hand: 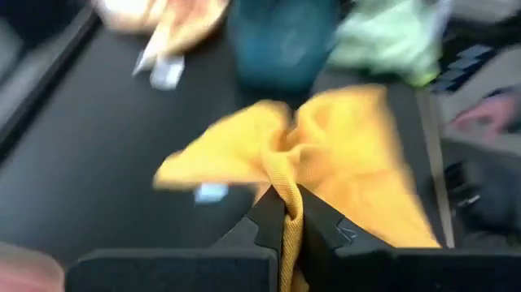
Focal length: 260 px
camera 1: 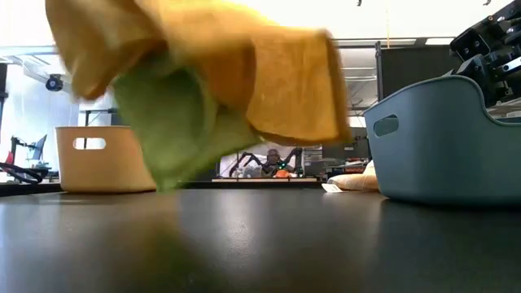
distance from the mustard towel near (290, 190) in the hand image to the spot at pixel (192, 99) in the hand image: 17.1 inches
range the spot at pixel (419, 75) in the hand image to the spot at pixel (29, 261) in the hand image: 29.3 inches
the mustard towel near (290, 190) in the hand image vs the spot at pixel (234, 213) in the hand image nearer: the mustard towel near (290, 190) in the hand image
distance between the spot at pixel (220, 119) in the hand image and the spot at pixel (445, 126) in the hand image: 17.3 inches
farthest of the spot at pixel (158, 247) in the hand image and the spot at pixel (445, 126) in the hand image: the spot at pixel (445, 126) in the hand image
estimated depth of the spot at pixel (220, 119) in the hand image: 18.7 inches
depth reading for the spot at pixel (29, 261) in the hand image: 13.5 inches
